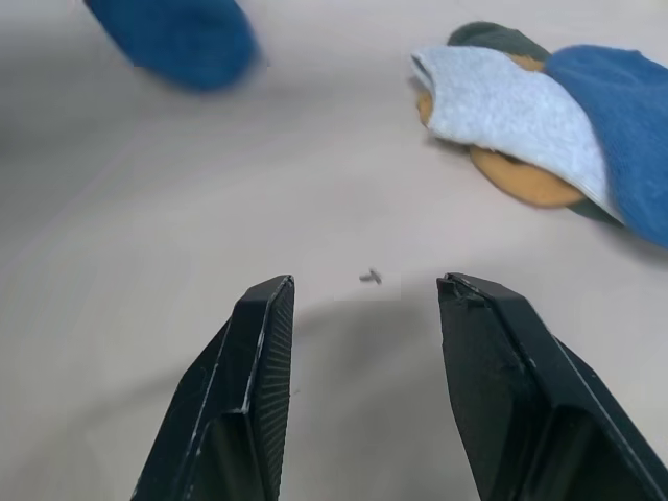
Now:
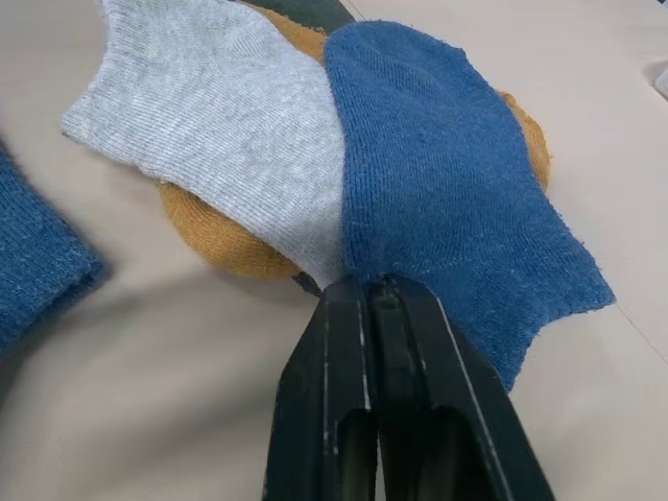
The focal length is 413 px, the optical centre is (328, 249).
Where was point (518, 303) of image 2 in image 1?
out of view
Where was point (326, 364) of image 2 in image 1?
on the gripper
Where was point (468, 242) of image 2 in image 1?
out of view
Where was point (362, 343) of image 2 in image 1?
on the gripper
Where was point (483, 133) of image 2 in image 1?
out of view
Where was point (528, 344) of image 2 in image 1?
out of view
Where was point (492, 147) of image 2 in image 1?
out of view
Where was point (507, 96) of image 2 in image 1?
out of view
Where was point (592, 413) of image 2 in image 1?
out of view
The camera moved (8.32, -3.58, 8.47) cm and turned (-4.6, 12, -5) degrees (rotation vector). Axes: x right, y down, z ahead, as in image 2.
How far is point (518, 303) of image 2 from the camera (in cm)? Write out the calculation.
In image 1: out of view, so can't triangulate
Depth ≈ 10.6 cm
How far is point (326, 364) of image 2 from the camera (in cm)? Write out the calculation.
In image 1: it moves with the camera, so can't triangulate
Depth ≈ 6.2 cm
